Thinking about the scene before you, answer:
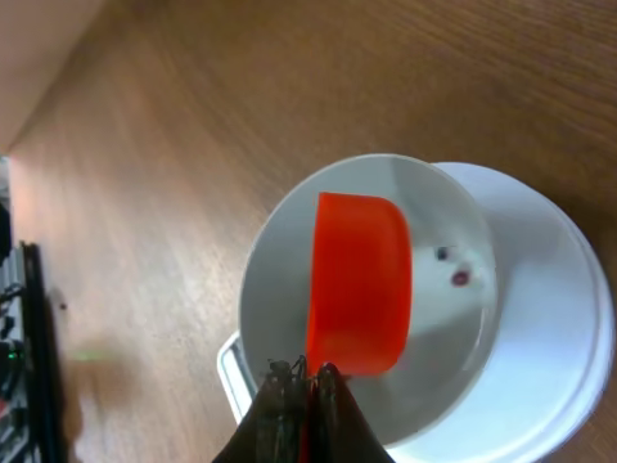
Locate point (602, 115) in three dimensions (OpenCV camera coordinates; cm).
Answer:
(15.1, -6.0, 21.1)

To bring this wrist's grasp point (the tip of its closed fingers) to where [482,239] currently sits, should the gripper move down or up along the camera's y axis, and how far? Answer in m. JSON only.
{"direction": "up", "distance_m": 0.032}

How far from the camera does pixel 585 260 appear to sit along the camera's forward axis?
165mm

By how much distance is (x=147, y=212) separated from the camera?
0.443 metres

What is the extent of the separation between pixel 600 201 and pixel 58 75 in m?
0.894

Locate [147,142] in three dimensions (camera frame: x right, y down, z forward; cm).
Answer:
(-19.1, -10.5, 49.3)

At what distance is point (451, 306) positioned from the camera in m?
0.185

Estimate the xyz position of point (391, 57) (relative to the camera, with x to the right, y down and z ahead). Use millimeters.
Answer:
(61, -129, 308)

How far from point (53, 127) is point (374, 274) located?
780 millimetres

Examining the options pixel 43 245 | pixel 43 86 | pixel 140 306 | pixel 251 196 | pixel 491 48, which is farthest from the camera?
pixel 43 86

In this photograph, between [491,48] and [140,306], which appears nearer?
[491,48]

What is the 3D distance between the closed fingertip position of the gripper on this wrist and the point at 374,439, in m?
0.035

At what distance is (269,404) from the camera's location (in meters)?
0.071

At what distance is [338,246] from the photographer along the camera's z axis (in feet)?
0.362

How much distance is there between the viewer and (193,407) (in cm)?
31.7

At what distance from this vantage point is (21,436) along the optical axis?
40.1 cm

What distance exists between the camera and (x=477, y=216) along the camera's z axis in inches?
5.78

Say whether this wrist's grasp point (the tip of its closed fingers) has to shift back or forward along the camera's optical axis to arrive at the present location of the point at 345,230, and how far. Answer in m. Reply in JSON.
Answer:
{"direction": "forward", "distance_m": 0.018}

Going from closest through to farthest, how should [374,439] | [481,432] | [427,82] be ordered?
[374,439] → [481,432] → [427,82]

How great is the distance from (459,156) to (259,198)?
0.534 ft

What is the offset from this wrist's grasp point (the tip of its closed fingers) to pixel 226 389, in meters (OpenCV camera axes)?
(-0.056, 0.072, 0.188)

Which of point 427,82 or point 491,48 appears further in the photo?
point 427,82

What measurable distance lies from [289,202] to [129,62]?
1.719ft

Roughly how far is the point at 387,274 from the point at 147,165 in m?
0.428

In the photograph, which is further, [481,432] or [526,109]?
[526,109]

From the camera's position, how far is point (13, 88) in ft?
2.512
